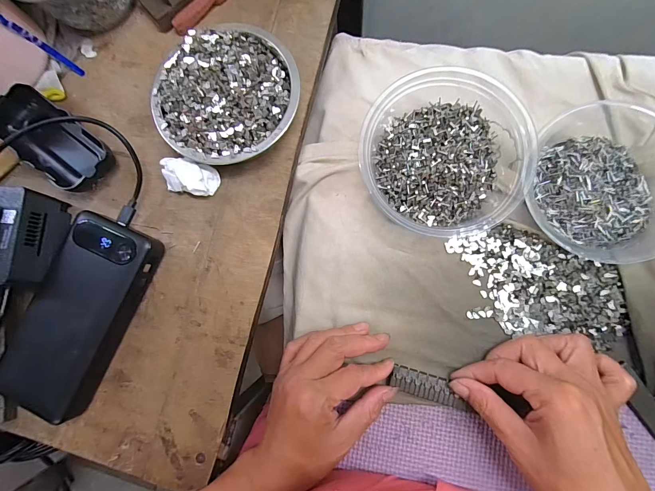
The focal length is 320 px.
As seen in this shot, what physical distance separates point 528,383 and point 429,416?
8.8 cm

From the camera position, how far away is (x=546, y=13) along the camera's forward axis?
17.71 inches

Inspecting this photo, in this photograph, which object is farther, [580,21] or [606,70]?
[580,21]

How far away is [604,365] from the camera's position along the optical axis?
0.750 ft

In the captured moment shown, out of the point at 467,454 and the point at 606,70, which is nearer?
the point at 467,454

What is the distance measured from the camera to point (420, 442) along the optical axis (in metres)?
0.26

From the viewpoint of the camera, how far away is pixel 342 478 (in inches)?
9.81

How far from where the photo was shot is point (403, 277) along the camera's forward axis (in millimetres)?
280

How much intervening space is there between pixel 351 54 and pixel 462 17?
0.913 ft

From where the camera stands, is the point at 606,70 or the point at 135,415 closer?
the point at 135,415

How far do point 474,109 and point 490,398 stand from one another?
22.8cm

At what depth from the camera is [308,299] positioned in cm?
29.2

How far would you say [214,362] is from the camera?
25.8 centimetres

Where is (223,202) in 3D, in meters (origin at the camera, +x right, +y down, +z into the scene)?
(-0.090, -0.037, 0.277)

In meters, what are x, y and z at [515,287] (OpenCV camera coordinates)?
(0.158, 0.035, 0.268)

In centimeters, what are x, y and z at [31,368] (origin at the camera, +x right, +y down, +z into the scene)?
(-22.2, 9.2, 24.0)

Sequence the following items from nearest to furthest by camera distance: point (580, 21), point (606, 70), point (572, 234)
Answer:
point (572, 234), point (606, 70), point (580, 21)

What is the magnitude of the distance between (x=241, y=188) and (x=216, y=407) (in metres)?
0.18

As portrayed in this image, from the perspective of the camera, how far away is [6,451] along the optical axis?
27.7 centimetres

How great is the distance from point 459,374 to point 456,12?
0.51m

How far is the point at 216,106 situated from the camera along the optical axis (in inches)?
10.12

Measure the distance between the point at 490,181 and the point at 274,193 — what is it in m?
0.18

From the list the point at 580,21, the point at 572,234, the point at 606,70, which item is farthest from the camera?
the point at 580,21
